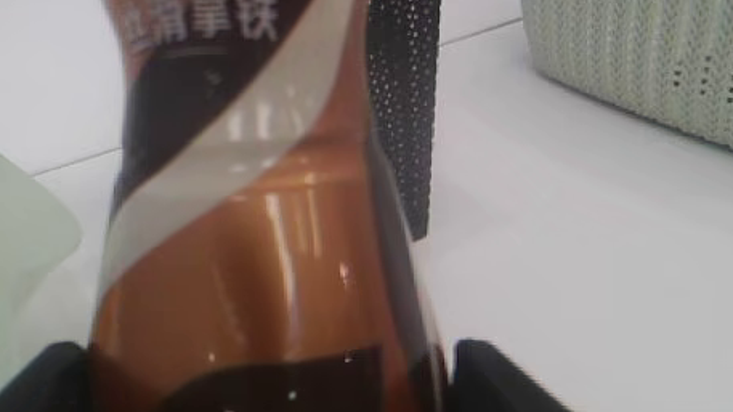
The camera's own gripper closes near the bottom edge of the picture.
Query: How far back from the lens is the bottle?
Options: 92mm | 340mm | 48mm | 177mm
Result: 92mm
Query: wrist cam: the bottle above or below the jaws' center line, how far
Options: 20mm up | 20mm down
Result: 20mm up
